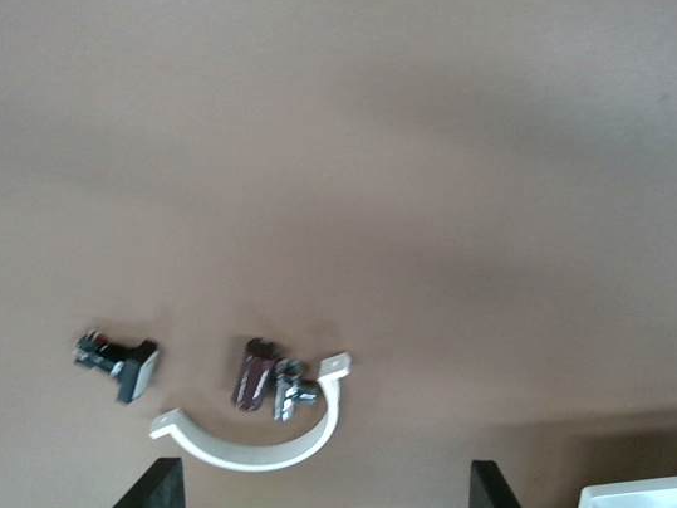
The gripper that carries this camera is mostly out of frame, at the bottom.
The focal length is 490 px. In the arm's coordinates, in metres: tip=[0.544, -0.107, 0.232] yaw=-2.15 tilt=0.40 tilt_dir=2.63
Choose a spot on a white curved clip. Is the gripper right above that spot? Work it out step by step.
White curved clip: at (236, 457)
Going straight down, the gripper lands at: (332, 236)
Gap right in the image ≈ -0.104 m
Gap up in the image ≈ -0.225 m
Image right, in the arm's axes = (cos(yaw), sin(yaw)) = (cos(-2.15), sin(-2.15)) = (-0.547, -0.837)
Image up, in the arm's axes = (-sin(yaw), cos(yaw)) = (0.837, -0.547)
Move = gap right × image right + gap up × image up = -0.104 × (-0.547, -0.837) + (-0.225) × (0.837, -0.547) = (-0.131, 0.210) m
Target = tip + move = (0.544, -0.107) + (-0.131, 0.210) = (0.413, 0.103) m
Length of the move = √((-0.131)² + 0.210²) = 0.248 m
Lined up (within 0.02 m)? 0.248 ≥ 0.02, so no
